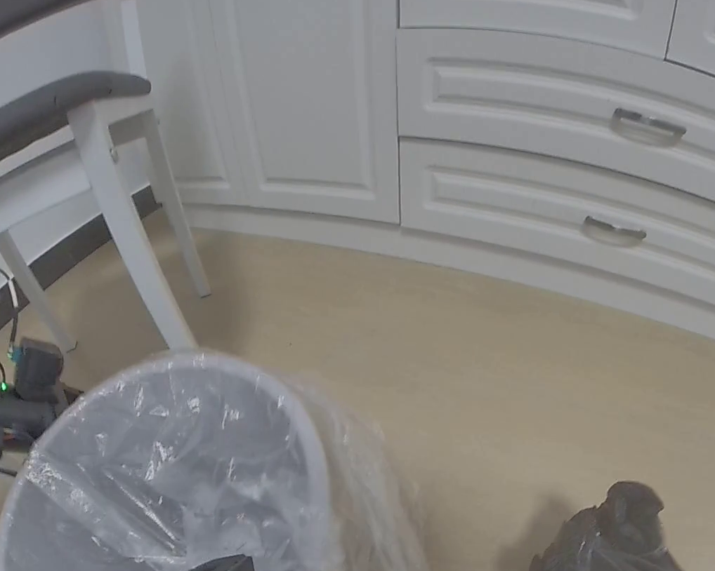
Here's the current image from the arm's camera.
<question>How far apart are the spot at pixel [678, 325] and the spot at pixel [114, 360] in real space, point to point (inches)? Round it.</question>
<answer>44 inches</answer>
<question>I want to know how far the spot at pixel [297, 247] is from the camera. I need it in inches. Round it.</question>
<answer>36 inches</answer>
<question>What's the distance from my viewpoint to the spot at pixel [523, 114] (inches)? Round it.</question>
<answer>21 inches</answer>
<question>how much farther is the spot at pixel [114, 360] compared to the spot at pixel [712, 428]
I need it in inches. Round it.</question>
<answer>11 inches</answer>
